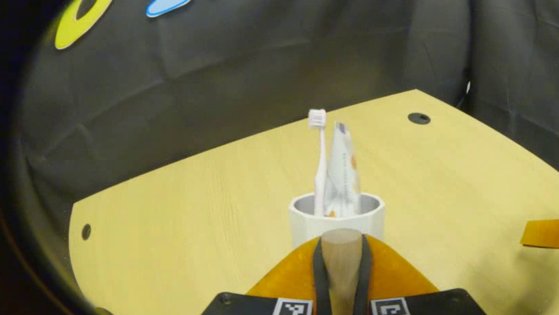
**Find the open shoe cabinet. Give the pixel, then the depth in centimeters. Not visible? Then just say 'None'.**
None

**Point (362, 145) is how far from the camera? Tell me briefly.**
Roughly 40.4cm from the viewpoint.

